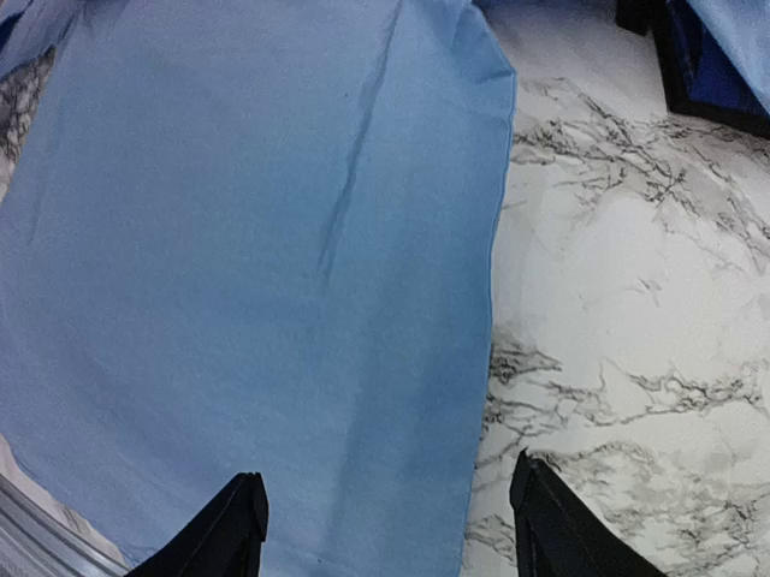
[INFO] forward fingertip travel left to the blue cloth at pixel (253, 203): 0.164 m
[INFO] the blue cloth at pixel (253, 203) side-to-side offset from the fingertips: left 0.070 m
